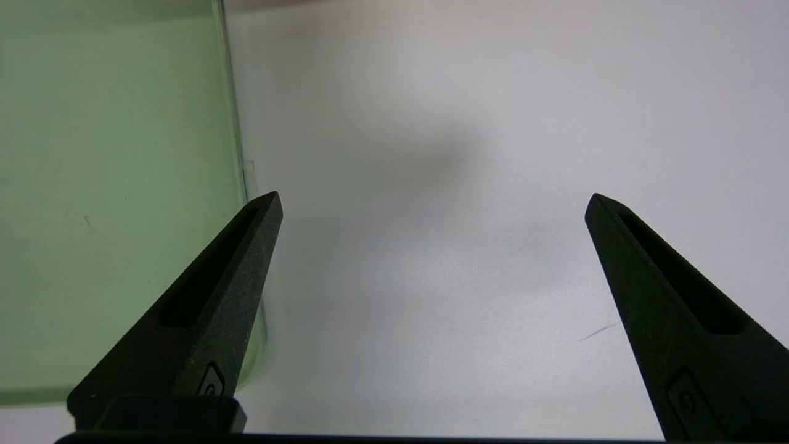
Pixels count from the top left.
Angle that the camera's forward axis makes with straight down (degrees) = 6 degrees
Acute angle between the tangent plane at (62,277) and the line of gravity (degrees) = 90 degrees
